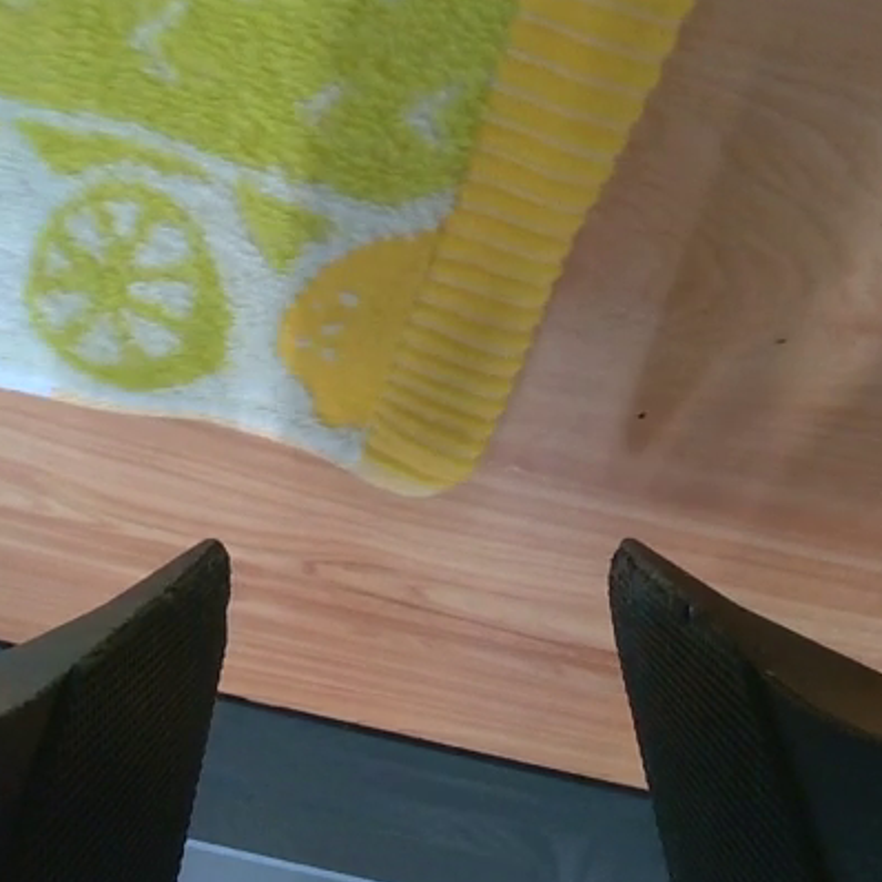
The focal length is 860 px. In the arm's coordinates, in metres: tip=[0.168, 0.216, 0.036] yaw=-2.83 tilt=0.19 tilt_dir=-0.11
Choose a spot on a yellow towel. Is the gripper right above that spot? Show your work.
Yellow towel: pixel (262, 173)
Where the gripper would land: (438, 480)
Error right in the picture: about -0.026 m
Error up in the picture: about 0.061 m
Picture right, in the arm's axes = (cos(yaw), sin(yaw)) = (cos(-2.83), sin(-2.83)) = (-0.952, -0.307)
Picture up, in the arm's axes = (-sin(yaw), cos(yaw)) = (0.307, -0.952)
Move = error right * picture right + error up * picture up = -0.026 * (-0.952, -0.307) + 0.061 * (0.307, -0.952) = (0.043, -0.050) m
Target = tip + move = (0.168, 0.216) + (0.043, -0.050) = (0.211, 0.166) m
Distance to move = sqrt(0.043^2 + (-0.050)^2) = 0.066 m
Lined up (within 0.02 m)? 0.066 >= 0.02, so no
